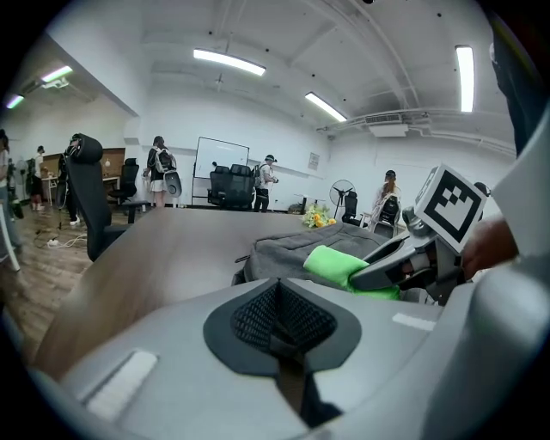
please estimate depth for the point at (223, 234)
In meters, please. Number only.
0.41
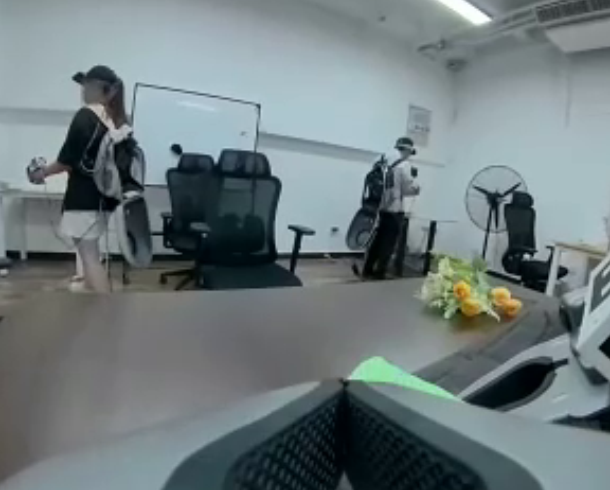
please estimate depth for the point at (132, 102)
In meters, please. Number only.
2.49
